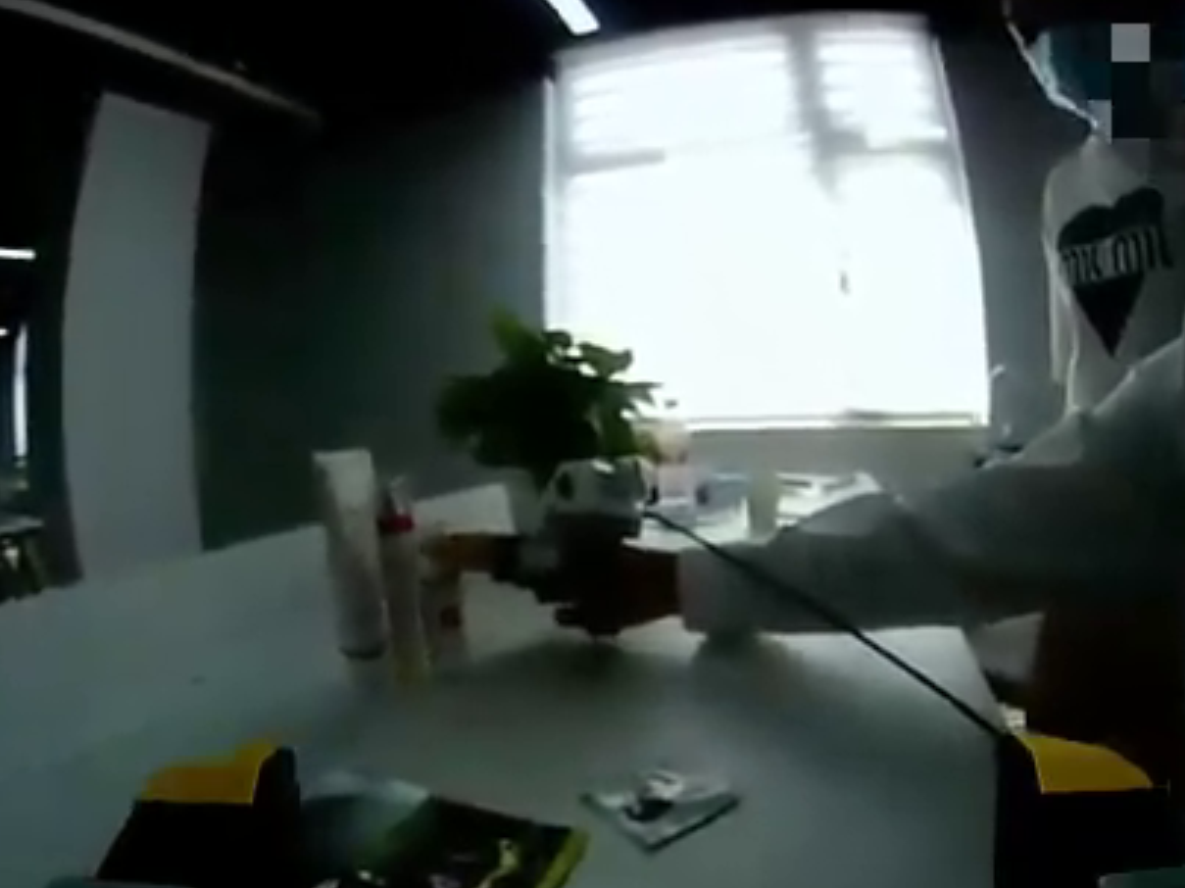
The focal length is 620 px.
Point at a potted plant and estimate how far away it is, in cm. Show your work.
Position in the image: (557, 401)
Opposite edges: (477, 458), (610, 351)
Apparent size = sqrt((610 - 477)^2 + (458 - 351)^2) = 171 px
Actual size ≈ 28.3 cm
Distance = focal length * actual size / apparent size = 620 * 28.3 / 171 = 102.6 cm
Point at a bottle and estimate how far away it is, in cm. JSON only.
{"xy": [401, 548], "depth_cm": 46.7}
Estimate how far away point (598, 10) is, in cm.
195.0
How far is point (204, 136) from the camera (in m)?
2.275
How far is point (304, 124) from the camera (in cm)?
260.8
